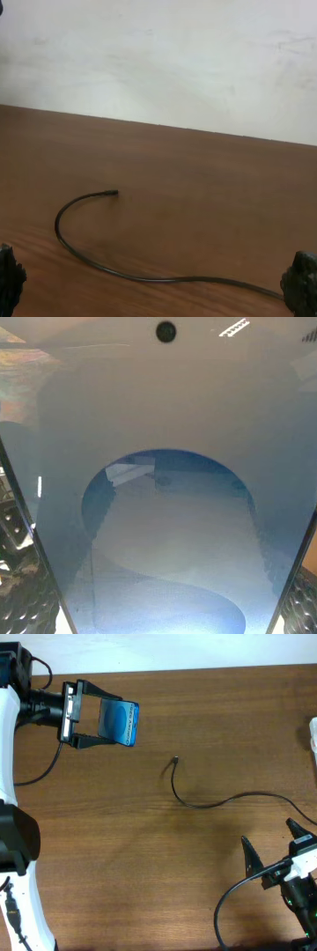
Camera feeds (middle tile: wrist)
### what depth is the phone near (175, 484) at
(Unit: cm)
6.4 cm.

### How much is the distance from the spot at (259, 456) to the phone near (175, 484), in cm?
1.9 cm.

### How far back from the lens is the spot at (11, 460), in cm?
6.4 cm.

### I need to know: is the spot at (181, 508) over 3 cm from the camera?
Yes.

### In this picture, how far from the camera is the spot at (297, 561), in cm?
7.4 cm.

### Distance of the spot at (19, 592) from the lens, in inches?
2.9 in.

